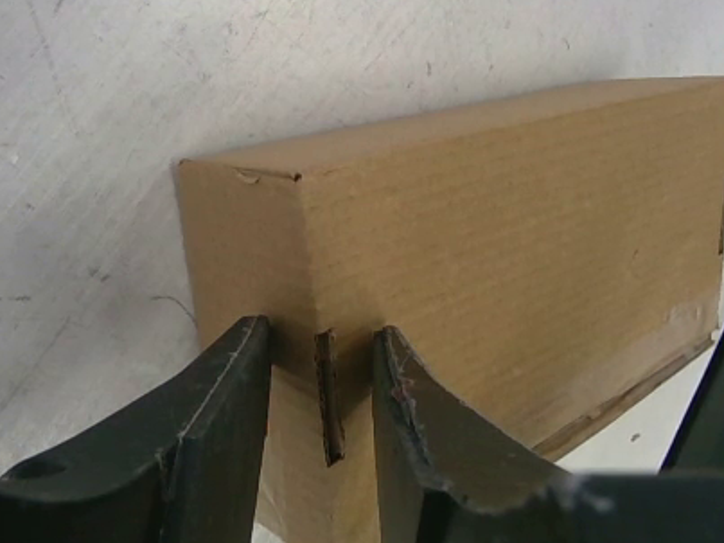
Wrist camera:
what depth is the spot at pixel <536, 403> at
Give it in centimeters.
Relative to the camera, the spot at pixel <536, 403> sits at a depth of 19.1 centimeters.
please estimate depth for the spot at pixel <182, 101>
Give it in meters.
Seen from the camera, the spot at pixel <182, 101> lies at a depth of 0.164 meters.
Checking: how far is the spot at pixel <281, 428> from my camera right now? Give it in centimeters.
Seen from the camera, the spot at pixel <281, 428> lies at a depth of 15.3 centimeters.
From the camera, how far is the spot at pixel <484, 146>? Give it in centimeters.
The camera is separated from the spot at pixel <484, 146> by 15.8 centimeters.
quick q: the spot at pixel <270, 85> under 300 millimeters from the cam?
yes
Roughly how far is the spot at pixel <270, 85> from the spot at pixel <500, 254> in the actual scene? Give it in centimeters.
Measured in 3D, the distance from the spot at pixel <270, 85> to the spot at pixel <500, 254> is 7.2 centimeters.
